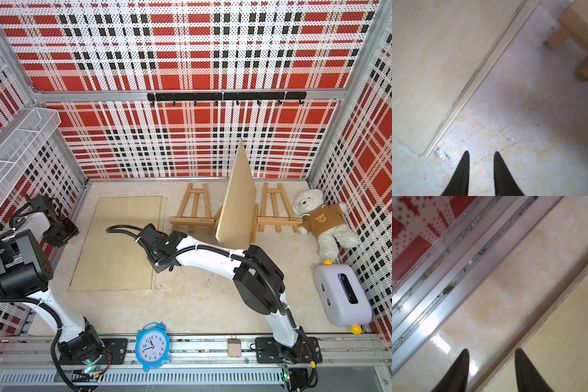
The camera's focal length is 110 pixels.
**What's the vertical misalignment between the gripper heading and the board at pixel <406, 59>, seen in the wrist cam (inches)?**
up: 2.3 inches

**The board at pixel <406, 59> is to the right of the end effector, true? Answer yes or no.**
no

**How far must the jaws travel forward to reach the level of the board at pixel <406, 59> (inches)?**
roughly 4.5 inches

